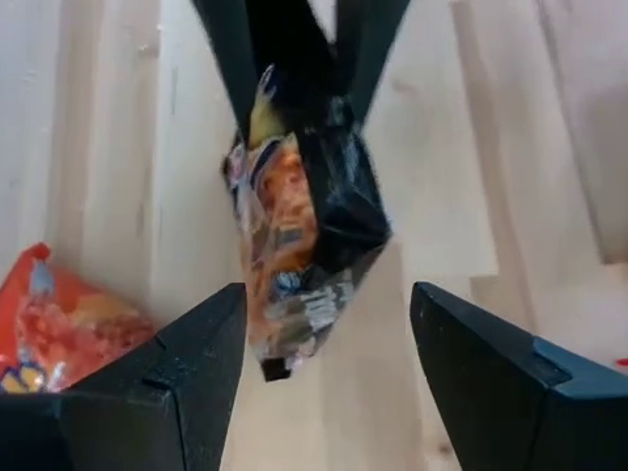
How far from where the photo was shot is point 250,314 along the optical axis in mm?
122

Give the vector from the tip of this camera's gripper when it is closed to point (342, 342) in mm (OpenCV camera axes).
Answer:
(7, 33, 95)

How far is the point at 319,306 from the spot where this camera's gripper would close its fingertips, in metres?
0.006

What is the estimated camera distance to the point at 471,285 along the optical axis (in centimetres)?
20.2

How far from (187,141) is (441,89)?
144mm

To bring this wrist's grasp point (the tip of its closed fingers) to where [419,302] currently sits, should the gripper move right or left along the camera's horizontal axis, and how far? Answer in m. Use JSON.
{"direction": "right", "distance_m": 0.019}

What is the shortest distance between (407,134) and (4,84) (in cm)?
27.2

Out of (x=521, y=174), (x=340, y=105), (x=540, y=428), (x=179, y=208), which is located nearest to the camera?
(x=540, y=428)

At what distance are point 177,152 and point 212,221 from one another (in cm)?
5.0

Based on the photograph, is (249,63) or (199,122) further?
(199,122)

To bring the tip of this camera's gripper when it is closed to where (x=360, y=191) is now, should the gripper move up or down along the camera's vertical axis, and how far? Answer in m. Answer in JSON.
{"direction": "up", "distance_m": 0.028}

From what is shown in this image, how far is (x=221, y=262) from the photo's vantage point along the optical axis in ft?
0.738

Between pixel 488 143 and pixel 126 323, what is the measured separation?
198 mm

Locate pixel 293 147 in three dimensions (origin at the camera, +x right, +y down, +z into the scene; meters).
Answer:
(-0.005, -0.022, 0.108)

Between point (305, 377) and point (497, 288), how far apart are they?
9.9 cm

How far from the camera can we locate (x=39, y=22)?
0.952 ft

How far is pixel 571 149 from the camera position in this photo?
210 millimetres

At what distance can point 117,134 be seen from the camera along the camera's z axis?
0.256m

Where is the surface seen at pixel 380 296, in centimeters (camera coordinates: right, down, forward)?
(3.2, 2.9, 20.7)

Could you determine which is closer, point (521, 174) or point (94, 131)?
point (521, 174)

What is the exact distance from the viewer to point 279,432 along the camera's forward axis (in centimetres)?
19.9

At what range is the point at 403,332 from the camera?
20.2 centimetres

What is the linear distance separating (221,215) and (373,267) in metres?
0.086

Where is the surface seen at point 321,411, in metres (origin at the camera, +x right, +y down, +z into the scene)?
(0.003, 0.082, 0.199)

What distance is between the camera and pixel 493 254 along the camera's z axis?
0.668 ft

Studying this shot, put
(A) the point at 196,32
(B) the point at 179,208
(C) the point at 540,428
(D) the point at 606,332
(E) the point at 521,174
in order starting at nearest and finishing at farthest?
(C) the point at 540,428, (D) the point at 606,332, (E) the point at 521,174, (B) the point at 179,208, (A) the point at 196,32

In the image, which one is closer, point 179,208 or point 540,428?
point 540,428
